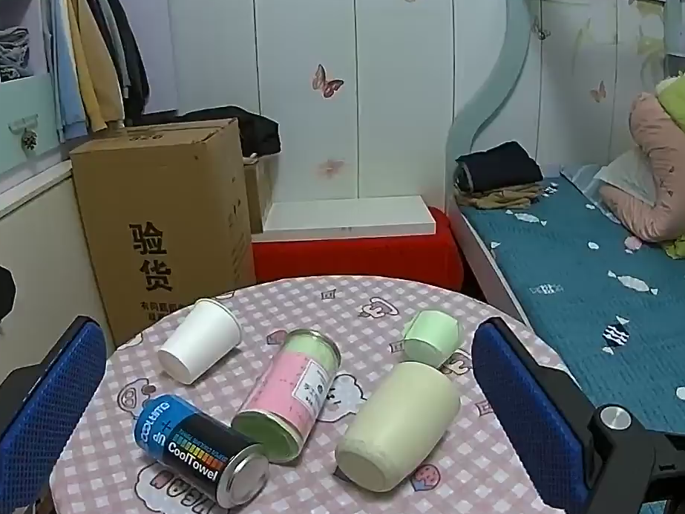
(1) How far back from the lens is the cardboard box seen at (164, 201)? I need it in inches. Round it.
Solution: approx. 48 inches
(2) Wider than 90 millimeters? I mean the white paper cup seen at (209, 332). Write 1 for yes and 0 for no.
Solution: 0
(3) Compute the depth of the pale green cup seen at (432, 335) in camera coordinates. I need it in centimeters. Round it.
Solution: approx. 46 centimeters
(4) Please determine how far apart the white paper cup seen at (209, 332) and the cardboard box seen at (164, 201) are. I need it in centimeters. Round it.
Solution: approx. 76 centimeters
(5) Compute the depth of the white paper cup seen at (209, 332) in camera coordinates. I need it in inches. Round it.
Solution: approx. 20 inches
